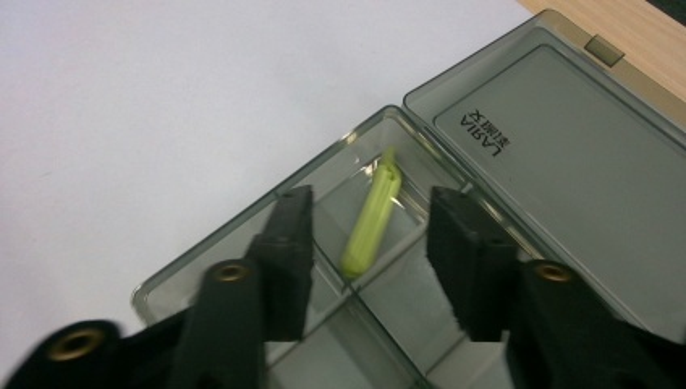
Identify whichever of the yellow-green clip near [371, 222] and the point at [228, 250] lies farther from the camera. the yellow-green clip near [371, 222]
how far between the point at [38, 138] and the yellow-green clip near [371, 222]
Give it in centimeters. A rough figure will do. approx. 19 cm
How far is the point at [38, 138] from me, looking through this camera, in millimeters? approx. 193 mm
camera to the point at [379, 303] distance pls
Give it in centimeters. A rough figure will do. approx. 16 cm
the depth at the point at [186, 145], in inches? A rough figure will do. approx. 8 in
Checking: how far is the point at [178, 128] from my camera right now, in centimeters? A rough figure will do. approx. 20 cm
